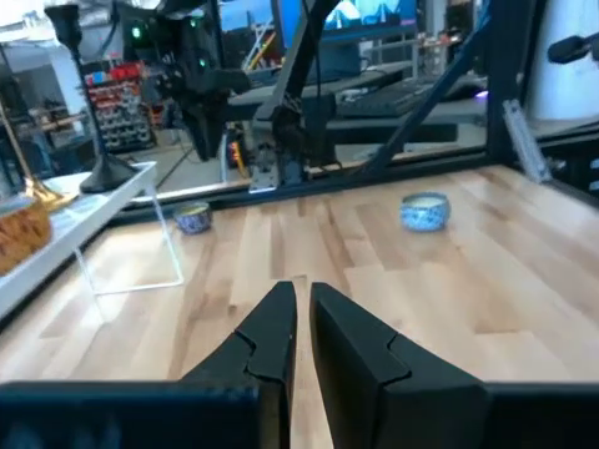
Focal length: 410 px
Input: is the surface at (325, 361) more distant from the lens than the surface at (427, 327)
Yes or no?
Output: no
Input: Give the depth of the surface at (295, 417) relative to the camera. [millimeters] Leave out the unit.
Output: 295
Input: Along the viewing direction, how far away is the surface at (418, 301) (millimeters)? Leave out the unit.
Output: 423
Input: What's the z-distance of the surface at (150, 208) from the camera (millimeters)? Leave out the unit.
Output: 780
